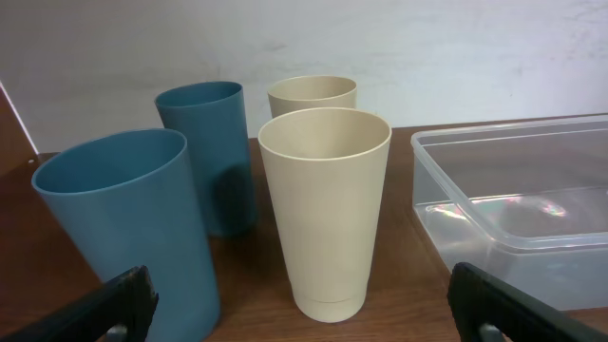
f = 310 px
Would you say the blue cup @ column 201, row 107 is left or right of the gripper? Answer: left
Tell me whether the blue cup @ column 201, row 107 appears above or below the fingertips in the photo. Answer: above
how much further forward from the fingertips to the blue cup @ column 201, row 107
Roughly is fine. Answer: approx. 0.21 metres
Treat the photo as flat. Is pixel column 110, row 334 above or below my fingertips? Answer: below
